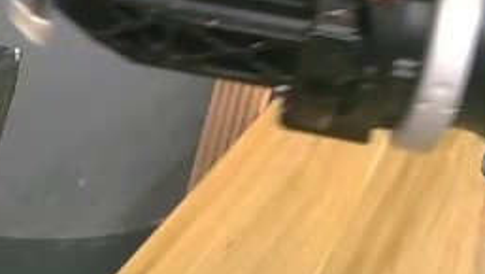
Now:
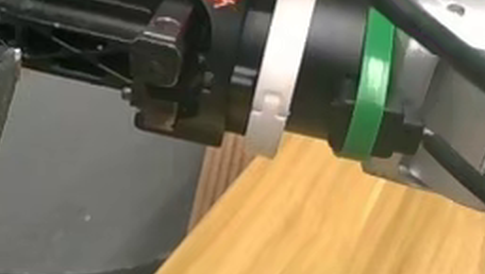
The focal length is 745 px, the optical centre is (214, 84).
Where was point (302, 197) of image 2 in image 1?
[304, 158]
